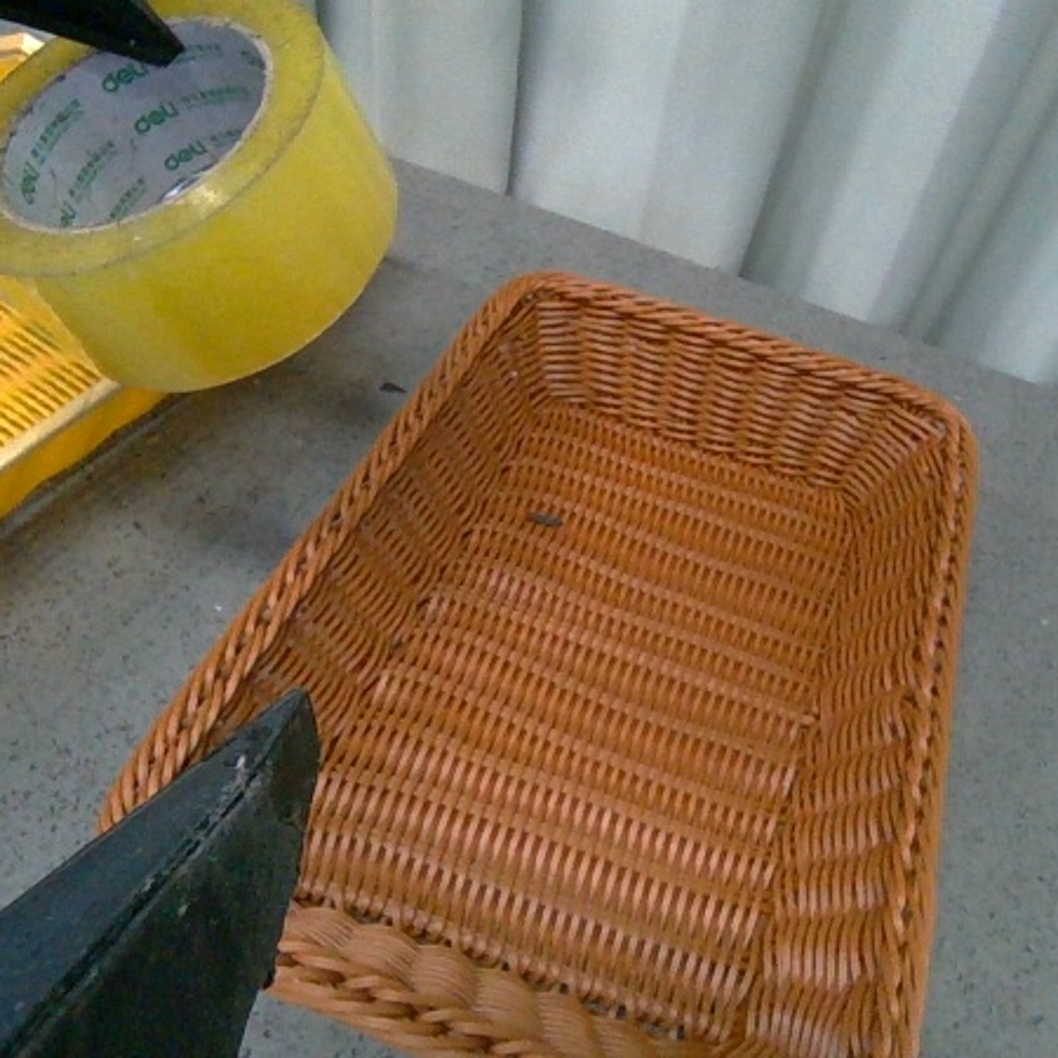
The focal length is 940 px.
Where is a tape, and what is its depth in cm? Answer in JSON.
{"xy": [238, 238], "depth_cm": 22.8}
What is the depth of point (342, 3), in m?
0.607
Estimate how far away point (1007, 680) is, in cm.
43.0
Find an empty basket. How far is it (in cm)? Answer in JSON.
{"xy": [635, 612], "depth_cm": 40.7}
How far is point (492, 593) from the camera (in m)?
0.402
